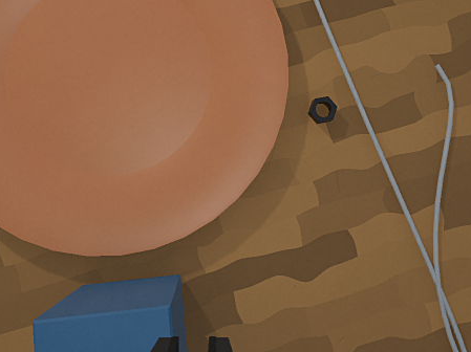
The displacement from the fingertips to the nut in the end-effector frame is 0.076 meters to the right, 0.060 meters up and 0.196 meters forward.
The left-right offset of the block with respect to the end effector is 0.042 meters to the left.
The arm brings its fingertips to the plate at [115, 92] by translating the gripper 0.064 meters to the left, 0.068 meters up and 0.192 meters forward.
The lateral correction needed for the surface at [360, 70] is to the right.
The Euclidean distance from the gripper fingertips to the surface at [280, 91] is 0.204 meters.
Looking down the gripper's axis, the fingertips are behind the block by 0.079 meters.
